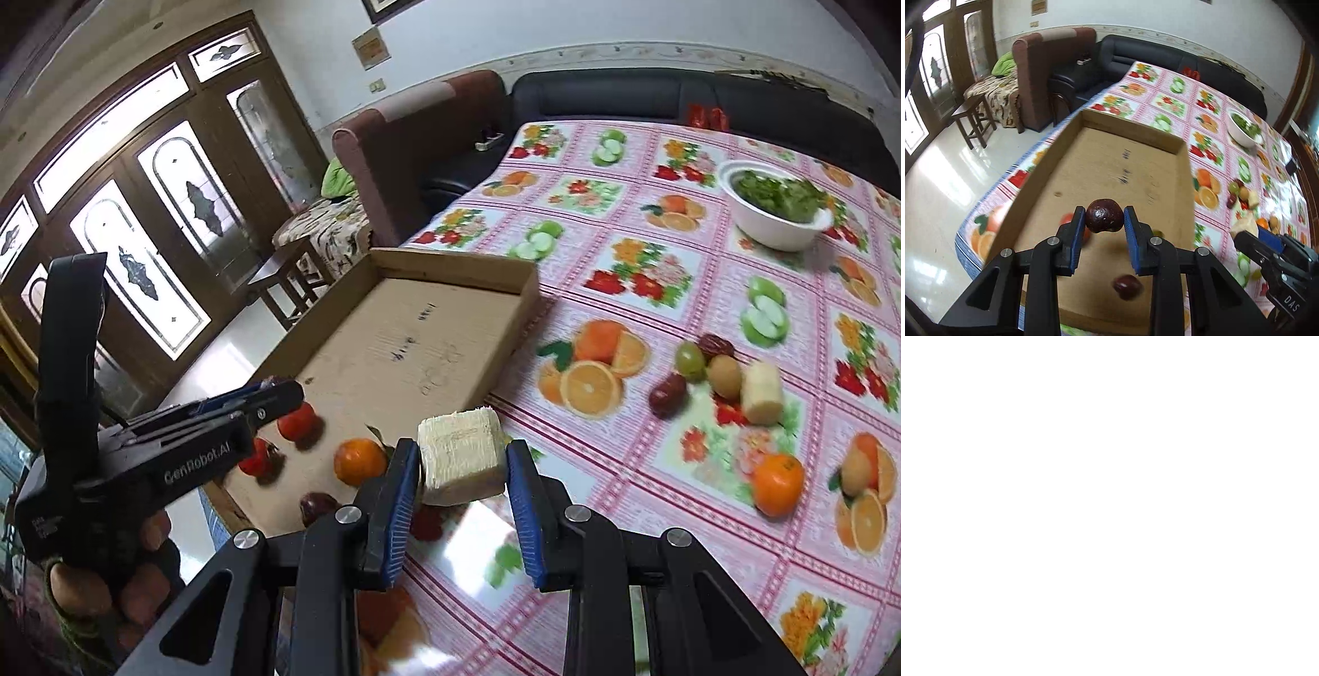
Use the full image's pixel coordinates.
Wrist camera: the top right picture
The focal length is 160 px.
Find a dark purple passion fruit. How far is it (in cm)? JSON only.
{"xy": [1104, 216], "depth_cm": 11.3}
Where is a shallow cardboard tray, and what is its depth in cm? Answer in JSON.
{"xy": [1112, 160], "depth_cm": 25.8}
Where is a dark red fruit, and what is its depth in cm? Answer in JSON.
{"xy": [1127, 283], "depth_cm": 12.9}
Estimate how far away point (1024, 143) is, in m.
1.374
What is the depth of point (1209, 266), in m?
0.053
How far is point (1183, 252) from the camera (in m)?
0.072
